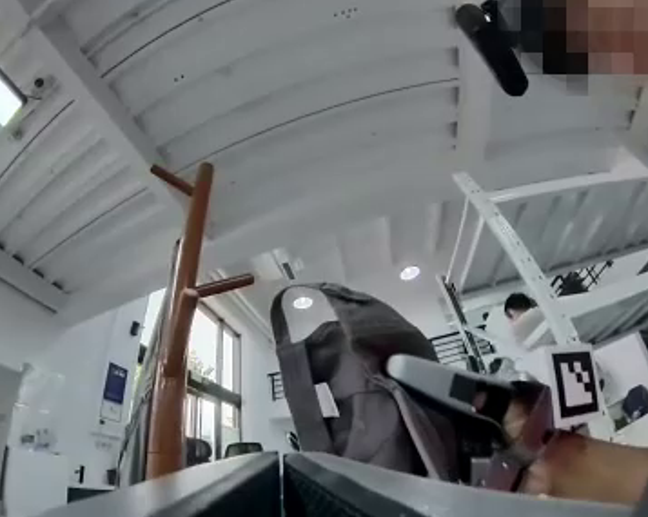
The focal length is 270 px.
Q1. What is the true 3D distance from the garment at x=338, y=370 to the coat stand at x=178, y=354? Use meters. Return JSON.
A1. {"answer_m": 0.15}

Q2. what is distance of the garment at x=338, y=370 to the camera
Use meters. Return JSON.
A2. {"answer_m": 0.23}

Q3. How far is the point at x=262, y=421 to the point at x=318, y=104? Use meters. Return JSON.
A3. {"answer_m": 5.73}

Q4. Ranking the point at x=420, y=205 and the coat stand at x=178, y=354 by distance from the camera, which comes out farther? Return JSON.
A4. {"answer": "point at x=420, y=205"}

